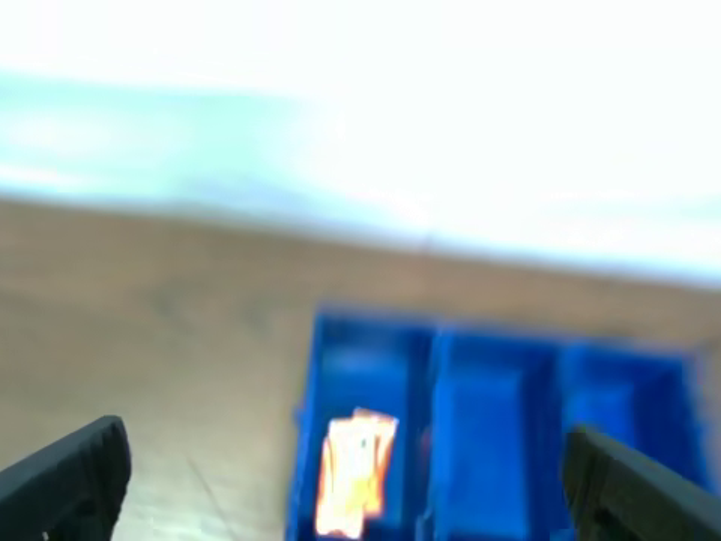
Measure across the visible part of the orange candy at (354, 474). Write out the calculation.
Physical size ≈ 4.7 cm
Edge pixels: (320, 468), (383, 479)
Size in the image = √((383 - 320)² + (479 - 468)²) = 64 px
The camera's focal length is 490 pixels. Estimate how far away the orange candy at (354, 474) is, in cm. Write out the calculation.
Distance = focal length × physical size / size in the image = 490 × 4.7 / 64 = 36.0 cm
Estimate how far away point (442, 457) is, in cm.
32.4
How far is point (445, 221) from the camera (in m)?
0.45
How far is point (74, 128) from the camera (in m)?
0.40
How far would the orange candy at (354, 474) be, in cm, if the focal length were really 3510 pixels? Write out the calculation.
Distance = focal length × physical size / size in the image = 3510 × 4.7 / 64 = 257.8 cm
